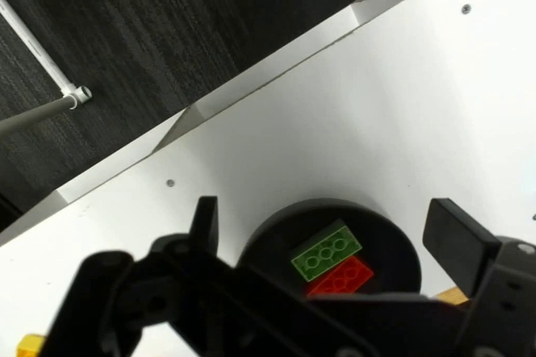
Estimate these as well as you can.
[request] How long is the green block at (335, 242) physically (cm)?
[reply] roughly 6.6cm
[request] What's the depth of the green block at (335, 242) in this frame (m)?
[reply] roughly 0.381m
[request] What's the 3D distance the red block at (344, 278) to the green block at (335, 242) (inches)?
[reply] roughly 1.8in
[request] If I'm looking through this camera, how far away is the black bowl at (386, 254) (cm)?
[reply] roughly 37.0cm
